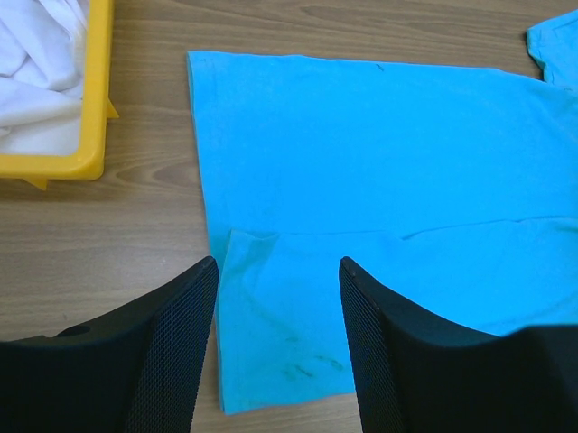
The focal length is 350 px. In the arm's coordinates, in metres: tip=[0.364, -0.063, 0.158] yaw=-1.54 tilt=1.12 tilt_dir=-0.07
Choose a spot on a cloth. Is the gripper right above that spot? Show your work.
Cloth: pixel (328, 148)
Going straight down, the gripper lands at: (247, 283)
Error right in the picture ≈ 0.069 m
Error up in the picture ≈ 0.121 m
Picture right, in the arm's axes = (cos(yaw), sin(yaw)) = (cos(-1.54), sin(-1.54)) = (0.031, -1.000)
Picture up, in the arm's axes = (-sin(yaw), cos(yaw)) = (1.000, 0.031)
Move = error right × picture right + error up × picture up = 0.069 × (0.031, -1.000) + 0.121 × (1.000, 0.031) = (0.123, -0.065) m
New position = tip + move = (0.364, -0.063) + (0.123, -0.065) = (0.487, -0.128) m
Length of the move = √(0.123² + (-0.065)²) = 0.139 m
Lined up (within 0.02 m)? 0.139 ≥ 0.02, so no
